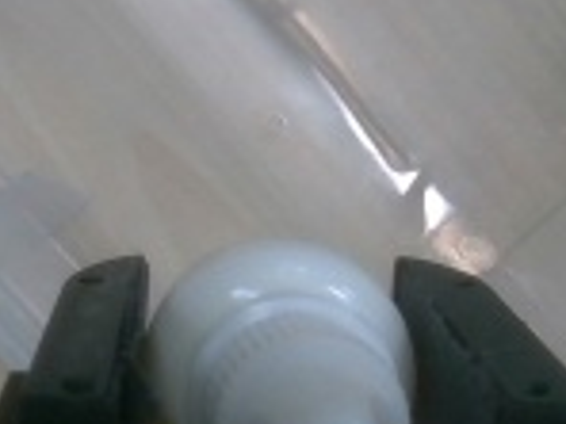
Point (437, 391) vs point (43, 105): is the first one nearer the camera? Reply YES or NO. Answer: YES.
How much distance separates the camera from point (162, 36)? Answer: 0.241 metres.
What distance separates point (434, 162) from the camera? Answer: 0.250 metres.
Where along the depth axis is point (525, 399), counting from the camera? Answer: 0.075 metres.
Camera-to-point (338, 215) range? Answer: 0.246 metres.
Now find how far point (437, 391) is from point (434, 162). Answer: 0.167 metres.
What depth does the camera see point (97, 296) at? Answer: 0.095 metres.
